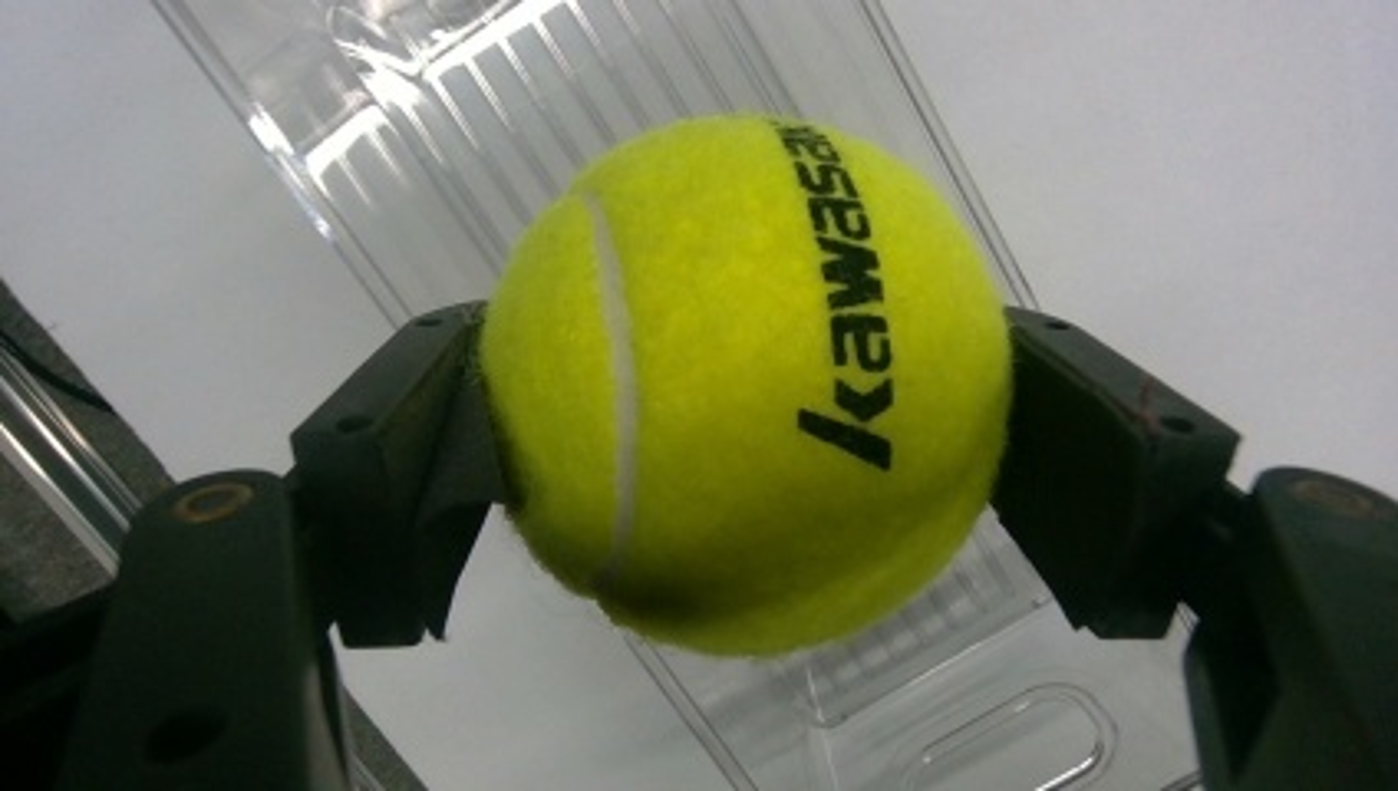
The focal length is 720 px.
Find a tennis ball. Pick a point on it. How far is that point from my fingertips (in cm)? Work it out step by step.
Where the fingertips would meet: pixel (730, 365), depth ≈ 10.8 cm
Tennis ball: pixel (743, 337), depth ≈ 5.6 cm
Ahead = object depth - fingertip depth = 5.6 - 10.8 = -5.2 cm
Right of the fingertips ≈ -0.1 cm
Down from the fingertips ≈ 0.0 cm
Straight-line distance = √(ahead² + right² + down²) = √((-5.2)² + (-0.1)² + 0.0²) = 5.2 cm
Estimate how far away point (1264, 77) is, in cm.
19.1
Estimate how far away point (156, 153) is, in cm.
18.8
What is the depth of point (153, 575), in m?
0.057
